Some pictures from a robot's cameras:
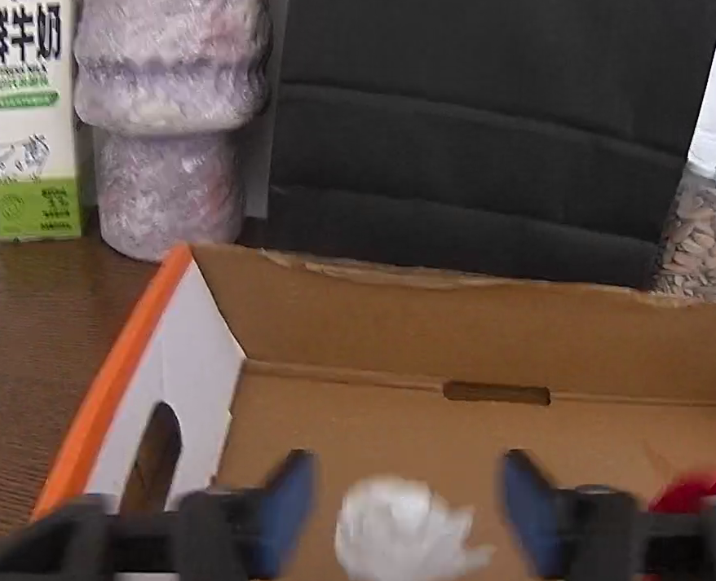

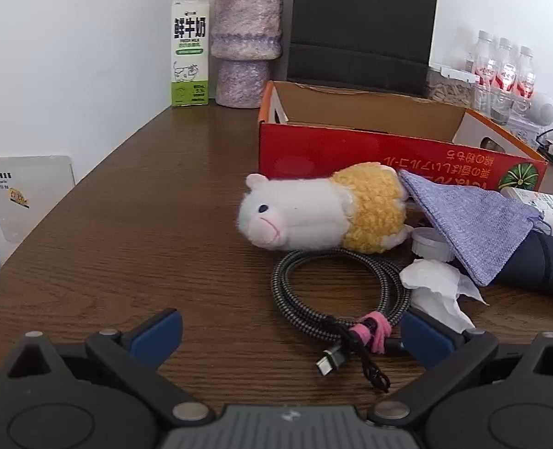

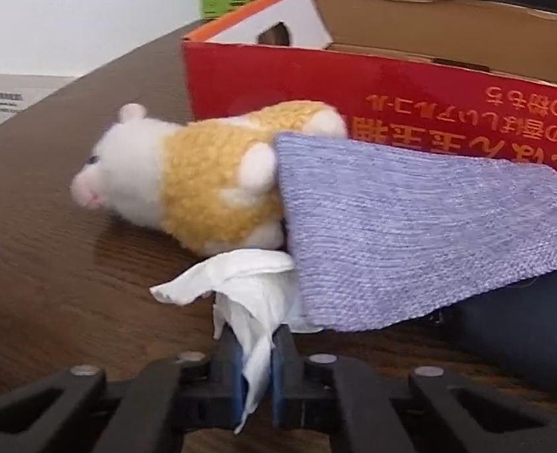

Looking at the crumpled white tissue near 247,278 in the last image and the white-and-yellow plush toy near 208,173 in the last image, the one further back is the white-and-yellow plush toy.
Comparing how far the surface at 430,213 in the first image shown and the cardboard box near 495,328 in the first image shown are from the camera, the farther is the surface at 430,213 in the first image shown.
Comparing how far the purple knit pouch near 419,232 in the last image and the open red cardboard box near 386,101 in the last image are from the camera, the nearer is the purple knit pouch.
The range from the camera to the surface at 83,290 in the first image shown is 36.6 cm.
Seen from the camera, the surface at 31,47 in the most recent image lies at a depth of 95.1 cm.
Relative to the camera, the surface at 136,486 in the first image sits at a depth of 18.5 cm.
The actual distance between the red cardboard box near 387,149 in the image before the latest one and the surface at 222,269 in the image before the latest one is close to 18.3 cm.
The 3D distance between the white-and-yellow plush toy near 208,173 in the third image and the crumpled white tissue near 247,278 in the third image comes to 6.5 cm.
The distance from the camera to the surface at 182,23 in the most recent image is 77.4 cm.
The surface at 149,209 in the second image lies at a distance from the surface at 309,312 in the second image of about 19.0 cm.
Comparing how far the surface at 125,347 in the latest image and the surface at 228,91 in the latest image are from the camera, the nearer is the surface at 125,347 in the latest image.
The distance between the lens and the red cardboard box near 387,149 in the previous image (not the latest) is 30.0 cm.
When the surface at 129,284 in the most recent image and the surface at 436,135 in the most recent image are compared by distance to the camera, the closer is the surface at 129,284 in the most recent image.
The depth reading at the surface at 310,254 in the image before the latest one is 24.1 cm.
